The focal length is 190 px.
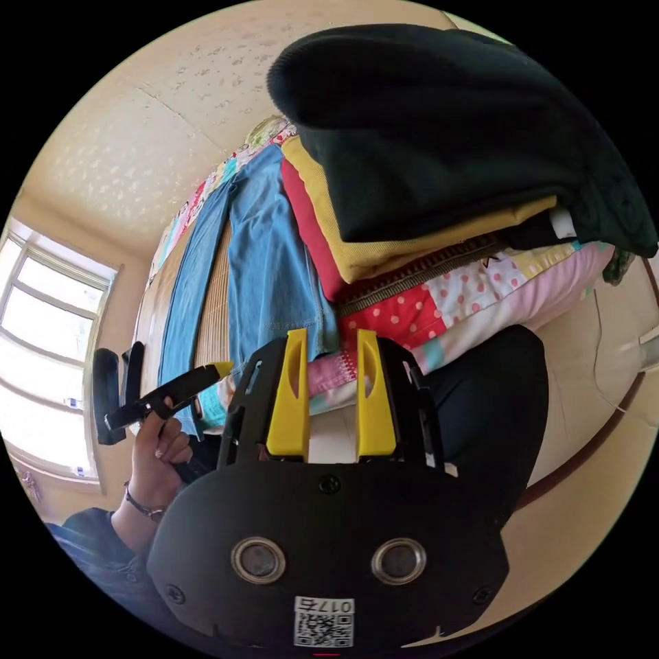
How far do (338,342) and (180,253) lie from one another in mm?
871

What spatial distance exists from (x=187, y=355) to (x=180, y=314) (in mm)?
169

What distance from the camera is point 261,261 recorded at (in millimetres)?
310

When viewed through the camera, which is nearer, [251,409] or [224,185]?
[251,409]

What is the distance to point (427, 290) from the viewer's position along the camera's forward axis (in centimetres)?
17.8

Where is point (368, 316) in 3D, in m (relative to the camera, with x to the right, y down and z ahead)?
(0.044, -0.021, 0.198)

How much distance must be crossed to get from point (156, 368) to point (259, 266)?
1.834 feet

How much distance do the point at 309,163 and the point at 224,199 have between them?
1.920 ft

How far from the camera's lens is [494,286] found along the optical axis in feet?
0.499

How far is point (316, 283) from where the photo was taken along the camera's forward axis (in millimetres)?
213

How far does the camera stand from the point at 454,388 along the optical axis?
16.8cm

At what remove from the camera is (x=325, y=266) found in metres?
0.188

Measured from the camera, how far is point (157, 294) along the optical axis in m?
0.699

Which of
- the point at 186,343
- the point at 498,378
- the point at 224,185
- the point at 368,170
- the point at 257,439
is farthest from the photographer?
the point at 224,185

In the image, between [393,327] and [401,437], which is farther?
[393,327]

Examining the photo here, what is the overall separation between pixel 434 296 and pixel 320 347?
4.93 inches

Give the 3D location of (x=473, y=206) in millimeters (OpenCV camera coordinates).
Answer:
(96, -84, 86)

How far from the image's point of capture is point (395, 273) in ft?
0.637

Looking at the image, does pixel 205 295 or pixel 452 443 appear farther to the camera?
pixel 205 295

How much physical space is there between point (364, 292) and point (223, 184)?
89.2cm

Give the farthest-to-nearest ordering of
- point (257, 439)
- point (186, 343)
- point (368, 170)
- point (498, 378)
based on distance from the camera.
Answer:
point (186, 343)
point (498, 378)
point (368, 170)
point (257, 439)

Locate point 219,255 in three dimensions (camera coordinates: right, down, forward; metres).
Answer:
(-0.267, -0.204, 0.416)

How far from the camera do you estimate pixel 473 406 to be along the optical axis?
0.143 metres
